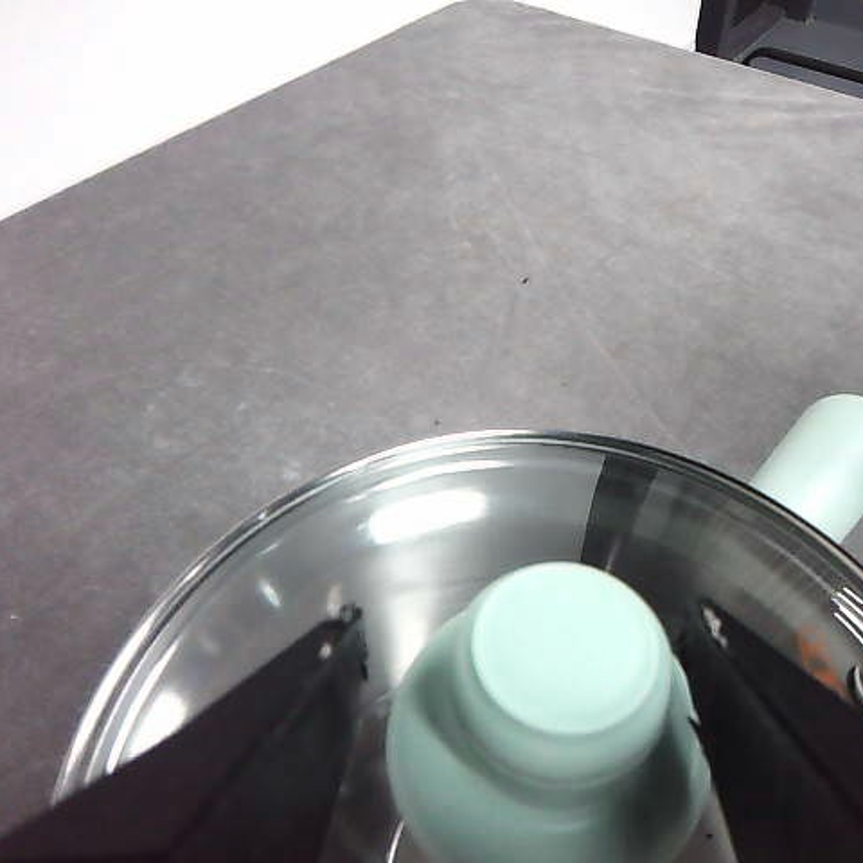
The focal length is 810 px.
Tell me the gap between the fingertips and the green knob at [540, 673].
0.7 inches
